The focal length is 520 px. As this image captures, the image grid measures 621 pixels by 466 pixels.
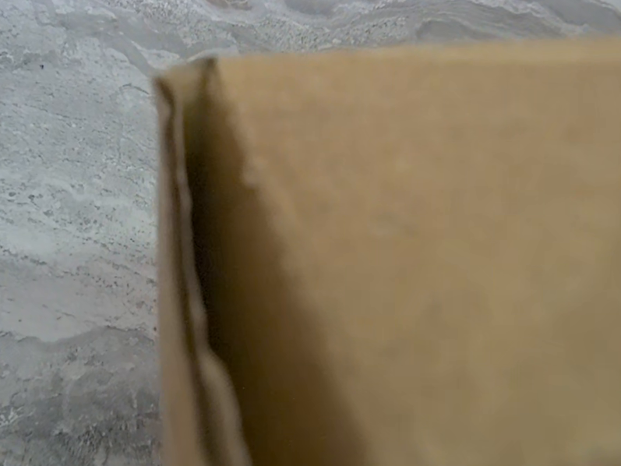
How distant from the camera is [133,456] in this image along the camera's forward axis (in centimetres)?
18.7

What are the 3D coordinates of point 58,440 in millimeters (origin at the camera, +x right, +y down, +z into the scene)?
(-93, 73, 177)

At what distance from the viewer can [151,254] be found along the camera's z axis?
0.716ft

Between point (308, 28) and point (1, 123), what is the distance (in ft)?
0.57

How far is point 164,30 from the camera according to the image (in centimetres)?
26.7

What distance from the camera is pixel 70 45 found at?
0.24 m

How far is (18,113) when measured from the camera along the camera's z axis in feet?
0.71

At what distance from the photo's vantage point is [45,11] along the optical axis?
24.3cm

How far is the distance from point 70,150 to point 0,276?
63 millimetres

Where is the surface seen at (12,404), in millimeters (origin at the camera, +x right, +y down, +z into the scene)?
(-111, 60, 175)

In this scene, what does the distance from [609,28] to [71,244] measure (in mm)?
371

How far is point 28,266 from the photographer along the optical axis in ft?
0.64

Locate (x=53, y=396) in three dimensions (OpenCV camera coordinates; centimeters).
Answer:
(-9.8, 5.9, 18.2)

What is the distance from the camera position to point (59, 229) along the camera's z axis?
0.21 m

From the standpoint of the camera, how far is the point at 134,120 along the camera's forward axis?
24.0cm
